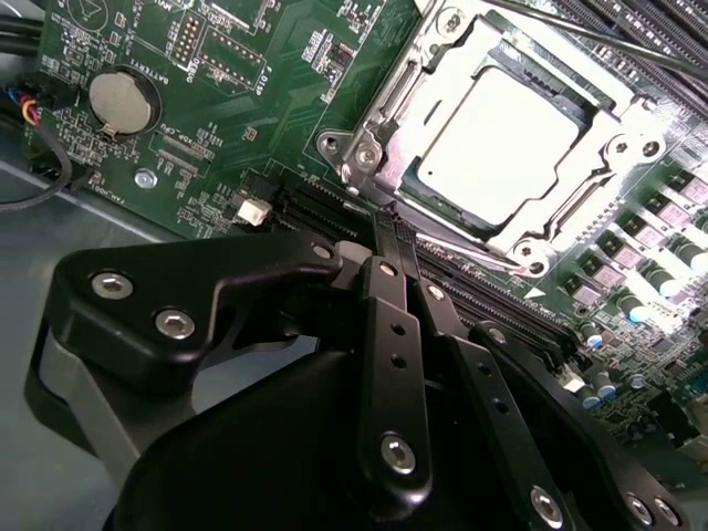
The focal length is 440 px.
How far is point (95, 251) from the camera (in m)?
0.076
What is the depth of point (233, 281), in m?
0.087
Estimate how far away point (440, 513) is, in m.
0.065
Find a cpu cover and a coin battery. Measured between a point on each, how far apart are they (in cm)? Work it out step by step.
Cpu cover: pixel (401, 168), depth ≈ 14.8 cm
Coin battery: pixel (125, 100), depth ≈ 14.1 cm
Difference across the image ≈ 9.3 cm
Depth difference = 14.8 - 14.1 = 0.7 cm
Distance = √(difference across the image² + depth difference²) = √(9.3² + 0.7²) = 9.3 cm
